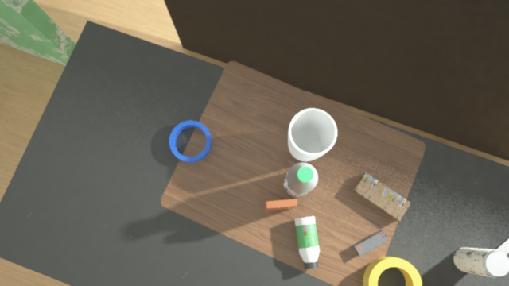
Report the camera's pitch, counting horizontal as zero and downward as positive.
79 degrees
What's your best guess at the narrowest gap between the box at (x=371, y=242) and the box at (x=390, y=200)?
3.6 centimeters
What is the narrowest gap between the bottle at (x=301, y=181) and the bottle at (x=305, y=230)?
4.8 centimeters
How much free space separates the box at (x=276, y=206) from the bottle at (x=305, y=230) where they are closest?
2.4 centimeters
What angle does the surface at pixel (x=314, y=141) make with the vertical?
90 degrees
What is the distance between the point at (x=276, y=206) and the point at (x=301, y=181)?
8.2 centimeters
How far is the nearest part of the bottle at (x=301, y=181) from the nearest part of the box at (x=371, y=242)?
15.4 centimeters
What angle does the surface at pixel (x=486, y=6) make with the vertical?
0 degrees
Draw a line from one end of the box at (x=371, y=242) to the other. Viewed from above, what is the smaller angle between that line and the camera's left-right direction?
28 degrees
